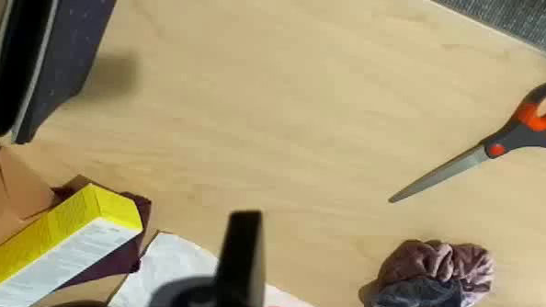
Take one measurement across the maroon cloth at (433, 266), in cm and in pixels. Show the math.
Real size ≈ 10.1 cm
Edge pixels: (391, 254), (491, 283)
Apparent size = √((491 - 391)² + (283 - 254)²) = 104 px
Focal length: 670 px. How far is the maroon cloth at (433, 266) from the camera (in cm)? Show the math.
Distance = focal length · real size / apparent size = 670 · 10.1 / 104 = 65.1 cm
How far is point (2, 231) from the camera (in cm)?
50.7
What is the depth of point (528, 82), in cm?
56.6
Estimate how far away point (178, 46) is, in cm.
51.0
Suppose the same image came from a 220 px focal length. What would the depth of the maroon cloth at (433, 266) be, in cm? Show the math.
Distance = focal length · real size / apparent size = 220 · 10.1 / 104 = 21.4 cm
